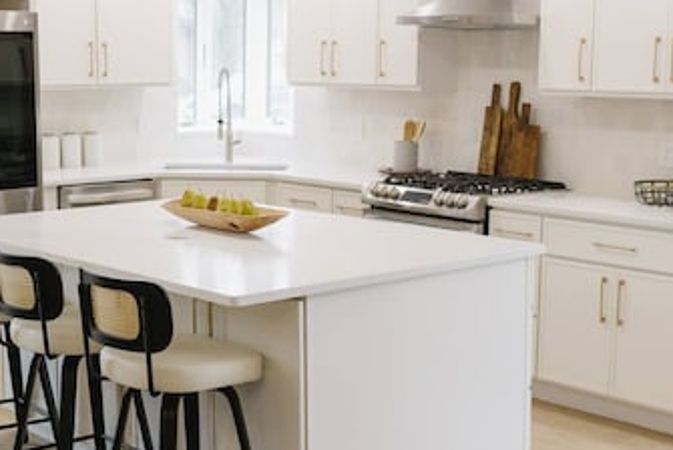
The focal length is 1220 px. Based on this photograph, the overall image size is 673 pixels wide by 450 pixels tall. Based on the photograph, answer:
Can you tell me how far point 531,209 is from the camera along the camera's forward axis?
530 centimetres

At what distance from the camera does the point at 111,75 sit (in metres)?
6.64

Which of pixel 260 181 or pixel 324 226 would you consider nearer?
pixel 324 226

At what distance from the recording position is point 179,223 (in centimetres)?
452

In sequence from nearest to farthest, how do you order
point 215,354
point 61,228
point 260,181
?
point 215,354 < point 61,228 < point 260,181

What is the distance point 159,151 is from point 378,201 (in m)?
1.99

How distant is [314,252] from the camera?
391cm

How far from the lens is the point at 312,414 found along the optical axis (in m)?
3.51

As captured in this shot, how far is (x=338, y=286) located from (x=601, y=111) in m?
2.70

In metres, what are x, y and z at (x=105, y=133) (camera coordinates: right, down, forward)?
(-1.35, -0.54, 7.05)

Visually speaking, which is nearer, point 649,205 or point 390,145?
point 649,205

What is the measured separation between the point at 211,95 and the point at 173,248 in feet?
12.7

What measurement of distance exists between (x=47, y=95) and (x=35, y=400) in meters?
2.47

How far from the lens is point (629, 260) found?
4.99 meters

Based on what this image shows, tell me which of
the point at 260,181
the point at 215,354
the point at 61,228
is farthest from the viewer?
the point at 260,181

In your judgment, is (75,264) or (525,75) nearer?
(75,264)

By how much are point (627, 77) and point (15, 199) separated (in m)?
2.97

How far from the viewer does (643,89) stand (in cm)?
516

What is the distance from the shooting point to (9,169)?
5948 millimetres

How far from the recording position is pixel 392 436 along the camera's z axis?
12.3 ft

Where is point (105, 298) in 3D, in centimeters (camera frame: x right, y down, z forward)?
(-64, 20, 336)

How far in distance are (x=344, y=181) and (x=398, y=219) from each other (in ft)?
1.61

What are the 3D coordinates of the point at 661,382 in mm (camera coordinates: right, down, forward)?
(1299, 631, 4953)
